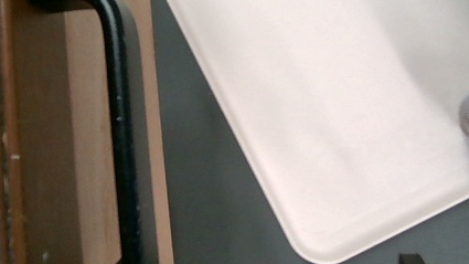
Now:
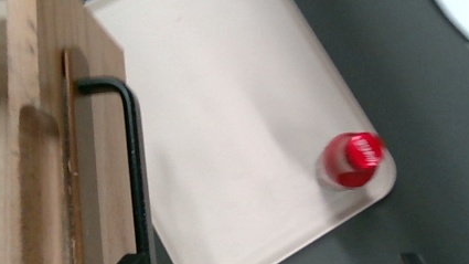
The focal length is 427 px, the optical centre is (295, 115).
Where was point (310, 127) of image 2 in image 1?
[457, 57]
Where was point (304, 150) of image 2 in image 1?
[446, 87]
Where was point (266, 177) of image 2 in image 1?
[395, 119]
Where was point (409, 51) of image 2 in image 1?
out of view
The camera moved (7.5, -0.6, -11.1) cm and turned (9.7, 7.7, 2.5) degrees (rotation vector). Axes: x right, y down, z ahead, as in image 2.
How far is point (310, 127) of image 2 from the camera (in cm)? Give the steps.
Same point in image 1: (457, 57)
Lens distortion: small
Corrected for the turn = (457, 57) rotated by (-9.7, -7.7, -2.5) degrees = (392, 125)
Disparity in x = 392 - 310 = 82 px
Pixels from centre = 392 - 295 = 97 px
Depth = (focal length · move right - pixels from centre · move ahead) / disparity = (427 · 7.5 - 97 · (-11.1)) / 82 = (3202.5 - (-1076.7)) / 82 = 4279.2 / 82 = 52.2 cm
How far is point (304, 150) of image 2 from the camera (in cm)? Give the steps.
Same point in image 1: (446, 87)
Lens distortion: small
Corrected for the turn = (446, 87) rotated by (-9.7, -7.7, -2.5) degrees = (384, 154)
Disparity in x = 384 - 304 = 80 px
Pixels from centre = 384 - 295 = 89 px
Depth = (focal length · move right - pixels from centre · move ahead) / disparity = (427 · 7.5 - 89 · (-11.1)) / 80 = (3202.5 - (-987.9)) / 80 = 4190.4 / 80 = 52.4 cm
